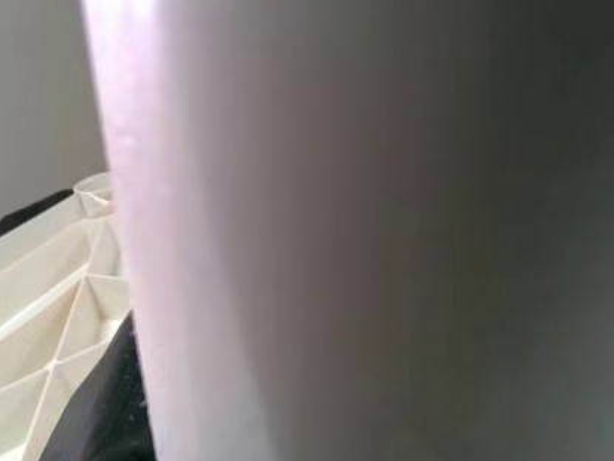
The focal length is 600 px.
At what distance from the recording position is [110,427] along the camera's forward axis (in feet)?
0.204

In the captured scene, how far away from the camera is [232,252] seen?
49 millimetres

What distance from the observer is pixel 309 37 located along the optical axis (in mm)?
41

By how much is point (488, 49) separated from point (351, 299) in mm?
21

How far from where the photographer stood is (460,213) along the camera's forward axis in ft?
0.147

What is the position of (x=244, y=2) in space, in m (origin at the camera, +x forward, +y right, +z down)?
(0.041, -0.004, -0.016)

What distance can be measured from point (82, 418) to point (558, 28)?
0.187 feet

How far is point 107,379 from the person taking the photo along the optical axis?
2.62 inches

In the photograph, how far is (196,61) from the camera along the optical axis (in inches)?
1.72

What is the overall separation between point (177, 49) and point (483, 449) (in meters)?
0.043

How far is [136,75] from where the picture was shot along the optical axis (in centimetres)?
4.6

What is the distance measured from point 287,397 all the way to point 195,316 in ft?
0.035

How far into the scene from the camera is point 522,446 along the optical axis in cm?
5.5

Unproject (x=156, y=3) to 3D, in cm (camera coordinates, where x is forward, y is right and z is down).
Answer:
(4.3, -1.1, -1.6)

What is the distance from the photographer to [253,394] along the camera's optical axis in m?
0.054

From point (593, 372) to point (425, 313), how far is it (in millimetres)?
17

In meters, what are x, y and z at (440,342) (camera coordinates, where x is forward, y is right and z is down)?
(0.050, 0.011, 0.009)
